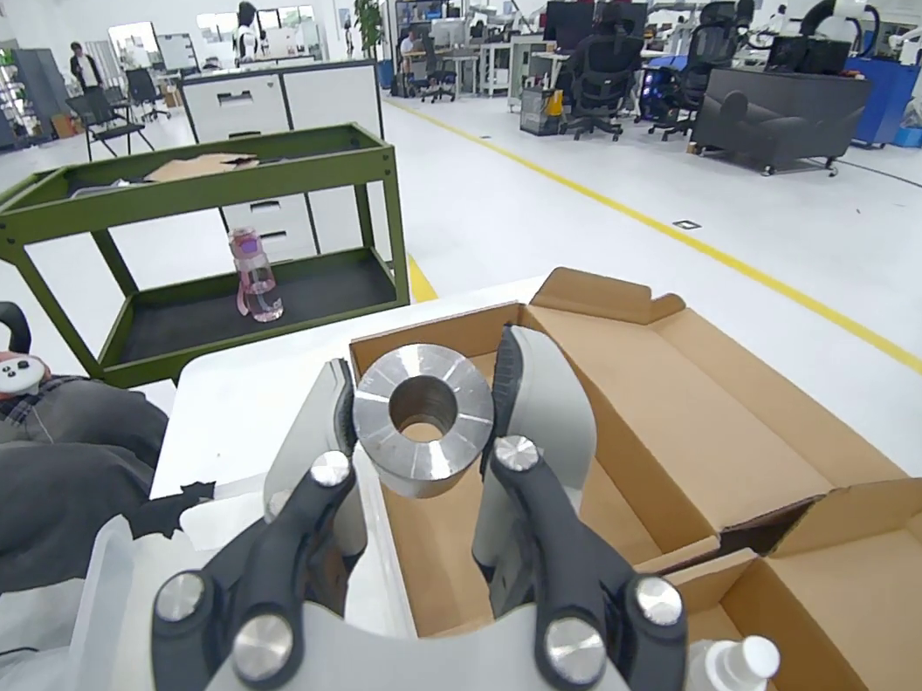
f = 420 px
To crop this photo so the small white bottle at [725, 674] stays in but the shiny metal bushing is cut off, which side should I trim from, right or left?
[A] right [B] left
=> B
If this shot were printed on clear film and looked at from the front, would the small white bottle at [725, 674] appear on the left or right of the shiny metal bushing?
[A] right [B] left
=> A
